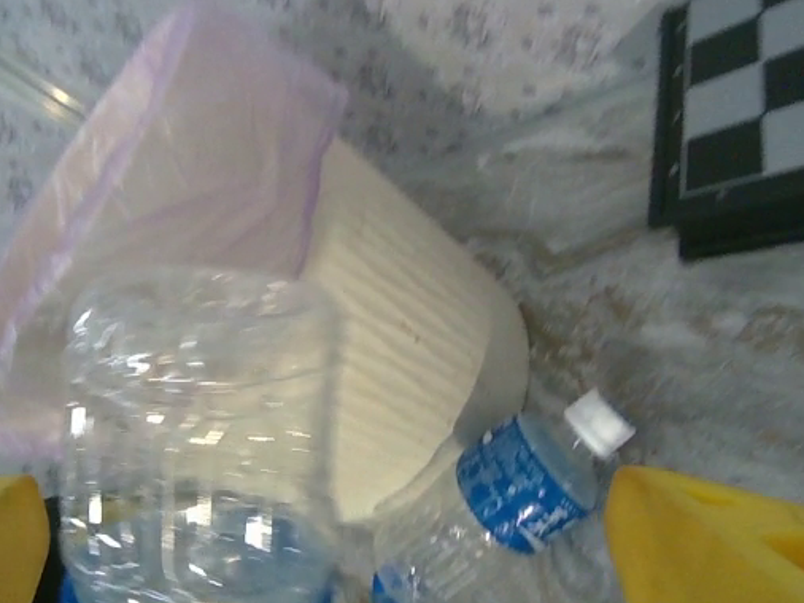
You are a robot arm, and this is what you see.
Where should a robot be, left or right of the black-and-white chessboard near (739, 159), to push it away from the side edge of the picture it's nearest?
right

If this photo were mirrored side-to-side, on which side of centre would the black-and-white chessboard near (739, 159) be: left or right?
left

